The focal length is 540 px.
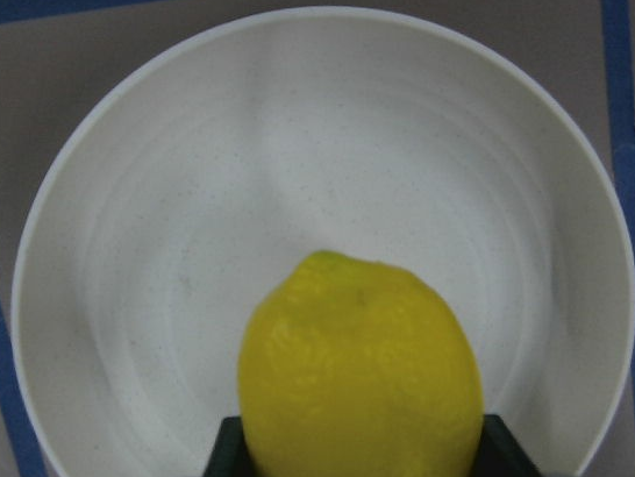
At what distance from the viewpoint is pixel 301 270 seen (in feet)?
0.453

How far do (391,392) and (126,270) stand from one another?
0.105 metres

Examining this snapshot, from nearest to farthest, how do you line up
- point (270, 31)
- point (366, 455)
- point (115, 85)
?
1. point (366, 455)
2. point (270, 31)
3. point (115, 85)

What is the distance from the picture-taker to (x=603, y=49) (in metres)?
0.188

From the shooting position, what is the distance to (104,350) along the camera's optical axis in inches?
7.36

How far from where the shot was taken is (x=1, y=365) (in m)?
0.194

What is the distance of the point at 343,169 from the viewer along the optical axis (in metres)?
0.187

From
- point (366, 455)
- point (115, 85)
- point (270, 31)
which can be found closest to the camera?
point (366, 455)

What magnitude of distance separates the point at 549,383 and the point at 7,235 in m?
0.198

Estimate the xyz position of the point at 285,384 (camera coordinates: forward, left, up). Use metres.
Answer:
(0.127, 0.008, -0.034)

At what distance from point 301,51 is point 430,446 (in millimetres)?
119

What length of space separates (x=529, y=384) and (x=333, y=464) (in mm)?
104

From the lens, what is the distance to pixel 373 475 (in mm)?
125

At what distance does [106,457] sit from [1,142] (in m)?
0.112

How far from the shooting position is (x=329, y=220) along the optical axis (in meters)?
0.189

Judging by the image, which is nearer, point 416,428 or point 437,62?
point 416,428

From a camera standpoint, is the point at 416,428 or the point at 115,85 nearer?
the point at 416,428

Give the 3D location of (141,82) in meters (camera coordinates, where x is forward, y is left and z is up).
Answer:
(0.155, 0.050, 0.045)

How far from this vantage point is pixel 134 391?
0.191 m

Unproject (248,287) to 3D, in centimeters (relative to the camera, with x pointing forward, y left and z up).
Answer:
(19.1, 2.4, -1.7)

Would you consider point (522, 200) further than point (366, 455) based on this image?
Yes

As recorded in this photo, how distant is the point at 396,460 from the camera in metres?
0.126

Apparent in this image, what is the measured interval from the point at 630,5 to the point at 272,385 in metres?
0.176
